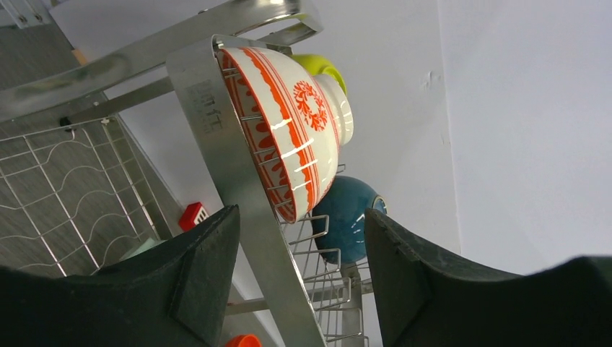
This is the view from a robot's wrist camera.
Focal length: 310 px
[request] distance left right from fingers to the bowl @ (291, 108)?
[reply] Left by 4 mm.
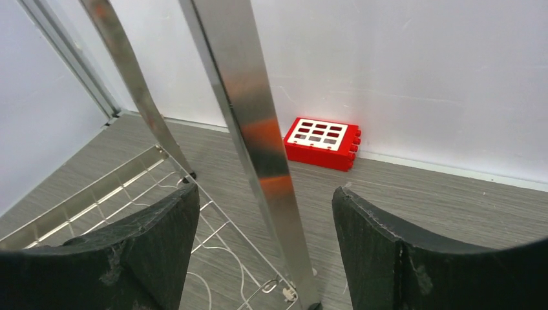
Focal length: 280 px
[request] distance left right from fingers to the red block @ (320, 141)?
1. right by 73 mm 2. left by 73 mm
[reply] 1. right by 73 mm
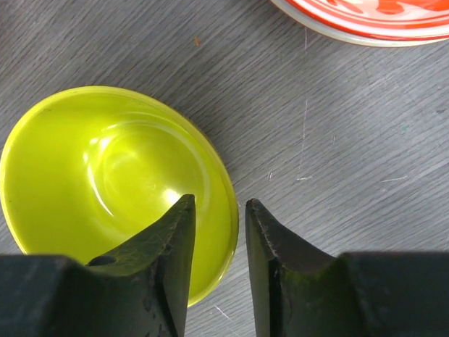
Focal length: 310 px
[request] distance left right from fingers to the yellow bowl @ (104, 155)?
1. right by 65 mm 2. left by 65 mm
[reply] 2. left by 65 mm
